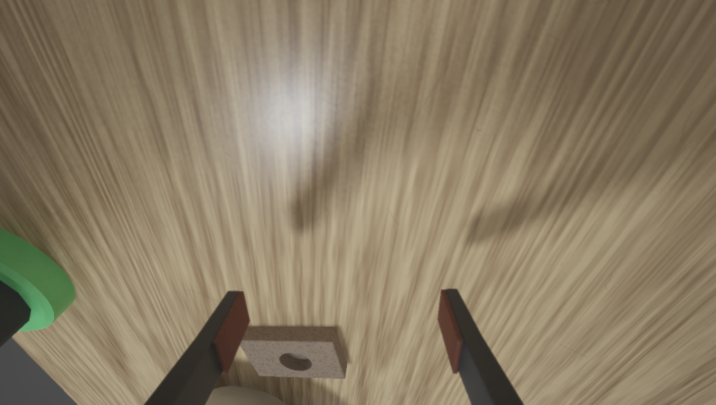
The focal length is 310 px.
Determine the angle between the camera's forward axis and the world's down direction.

36°.

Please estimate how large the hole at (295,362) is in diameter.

2.4 cm.

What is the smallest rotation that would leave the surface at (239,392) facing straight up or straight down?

40°.

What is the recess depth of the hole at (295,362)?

0.9 cm.

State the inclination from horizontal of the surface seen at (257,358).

0°.

